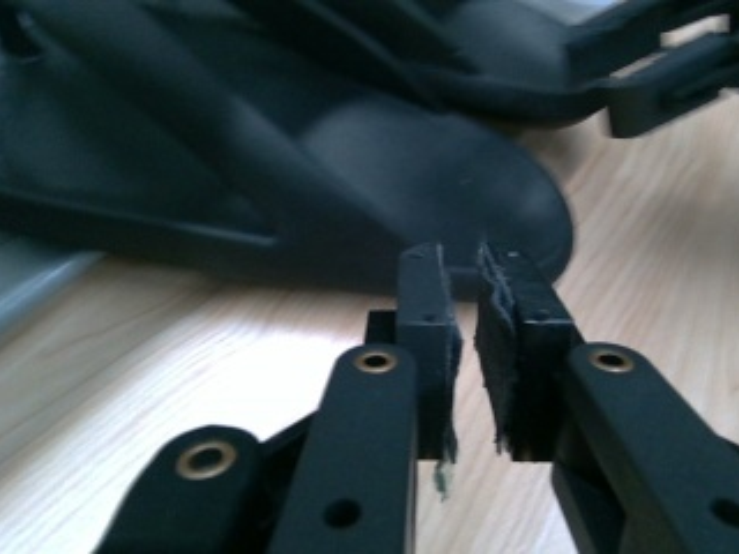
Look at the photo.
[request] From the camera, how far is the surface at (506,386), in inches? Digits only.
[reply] 3.1
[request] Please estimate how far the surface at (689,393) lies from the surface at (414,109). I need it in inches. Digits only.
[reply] 7.1
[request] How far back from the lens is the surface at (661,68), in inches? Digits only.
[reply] 6.0
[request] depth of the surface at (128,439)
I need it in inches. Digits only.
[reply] 6.5
